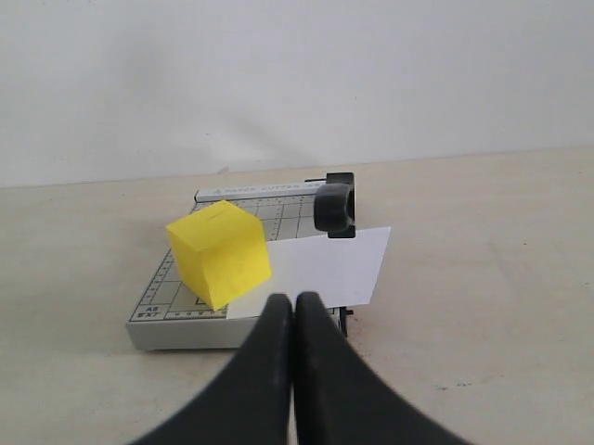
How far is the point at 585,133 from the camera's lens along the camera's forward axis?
62.8 cm

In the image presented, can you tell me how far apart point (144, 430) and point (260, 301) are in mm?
126

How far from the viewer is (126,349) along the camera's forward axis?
0.41 m

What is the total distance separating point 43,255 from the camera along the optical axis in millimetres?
580

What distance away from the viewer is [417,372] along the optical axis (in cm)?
35.0

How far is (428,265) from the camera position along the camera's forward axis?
0.46 metres

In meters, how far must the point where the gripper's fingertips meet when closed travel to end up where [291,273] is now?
0.29

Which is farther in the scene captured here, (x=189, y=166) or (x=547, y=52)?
(x=189, y=166)

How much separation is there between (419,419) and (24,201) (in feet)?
2.65

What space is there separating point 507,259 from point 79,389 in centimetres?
40.4

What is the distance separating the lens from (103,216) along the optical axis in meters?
0.65

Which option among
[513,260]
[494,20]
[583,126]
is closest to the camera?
[513,260]

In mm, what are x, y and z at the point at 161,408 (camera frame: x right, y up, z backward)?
(-103, -156, -352)

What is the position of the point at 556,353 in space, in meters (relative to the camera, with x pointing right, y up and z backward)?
(0.196, -0.113, -0.348)

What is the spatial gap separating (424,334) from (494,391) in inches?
2.71

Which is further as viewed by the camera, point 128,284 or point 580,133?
point 580,133

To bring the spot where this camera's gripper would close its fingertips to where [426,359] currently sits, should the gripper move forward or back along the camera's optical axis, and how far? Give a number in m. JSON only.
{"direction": "forward", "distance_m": 0.239}

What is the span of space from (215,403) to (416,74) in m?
0.60

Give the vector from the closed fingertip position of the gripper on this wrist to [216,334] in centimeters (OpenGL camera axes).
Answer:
(-6.5, -7.7, -26.0)

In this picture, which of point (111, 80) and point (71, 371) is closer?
point (71, 371)

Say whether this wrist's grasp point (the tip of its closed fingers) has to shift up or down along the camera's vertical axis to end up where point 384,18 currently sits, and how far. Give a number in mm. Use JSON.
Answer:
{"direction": "up", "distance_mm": 266}

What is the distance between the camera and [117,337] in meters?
0.43

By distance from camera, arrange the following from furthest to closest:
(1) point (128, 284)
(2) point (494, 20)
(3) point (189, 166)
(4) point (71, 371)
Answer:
(3) point (189, 166)
(2) point (494, 20)
(1) point (128, 284)
(4) point (71, 371)

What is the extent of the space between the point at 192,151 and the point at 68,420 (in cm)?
43.8

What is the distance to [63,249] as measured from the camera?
1.918 ft

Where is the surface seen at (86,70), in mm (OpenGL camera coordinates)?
(-301, 191, -665)

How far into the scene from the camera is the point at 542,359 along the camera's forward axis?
0.34 metres
